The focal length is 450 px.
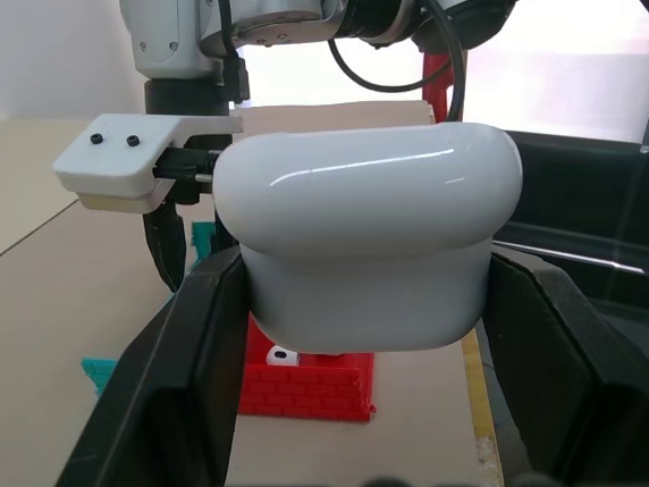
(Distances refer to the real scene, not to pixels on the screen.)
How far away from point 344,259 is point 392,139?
0.077ft

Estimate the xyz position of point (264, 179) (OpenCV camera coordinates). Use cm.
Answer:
(-1.0, -1.1, 7.3)

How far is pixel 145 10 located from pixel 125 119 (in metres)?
0.07

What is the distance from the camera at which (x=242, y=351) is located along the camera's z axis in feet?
0.29

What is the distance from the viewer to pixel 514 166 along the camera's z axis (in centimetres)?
7.4

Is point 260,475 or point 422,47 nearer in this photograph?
point 260,475

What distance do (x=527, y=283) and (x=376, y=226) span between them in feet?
0.09

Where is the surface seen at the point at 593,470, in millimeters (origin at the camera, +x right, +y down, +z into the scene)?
(40, 33, 65)

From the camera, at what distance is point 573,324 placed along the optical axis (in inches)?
2.56

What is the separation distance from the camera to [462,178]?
7.1 cm

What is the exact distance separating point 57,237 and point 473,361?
0.37m

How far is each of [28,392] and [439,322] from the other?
25.0cm

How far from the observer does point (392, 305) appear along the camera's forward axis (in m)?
0.09

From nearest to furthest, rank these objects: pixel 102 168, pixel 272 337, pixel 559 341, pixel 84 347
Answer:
pixel 559 341 < pixel 272 337 < pixel 102 168 < pixel 84 347

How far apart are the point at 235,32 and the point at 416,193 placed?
7.95 inches

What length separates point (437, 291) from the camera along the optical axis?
0.281 feet

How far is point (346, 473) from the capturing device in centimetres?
18.8

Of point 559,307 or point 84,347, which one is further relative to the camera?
point 84,347

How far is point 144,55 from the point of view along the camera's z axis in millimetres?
240

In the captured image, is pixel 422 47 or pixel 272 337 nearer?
pixel 272 337

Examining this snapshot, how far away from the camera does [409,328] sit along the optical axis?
3.51 inches

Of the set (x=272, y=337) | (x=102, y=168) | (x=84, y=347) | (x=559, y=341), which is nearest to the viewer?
(x=559, y=341)

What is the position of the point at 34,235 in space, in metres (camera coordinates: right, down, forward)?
(-0.275, -0.007, 0.412)
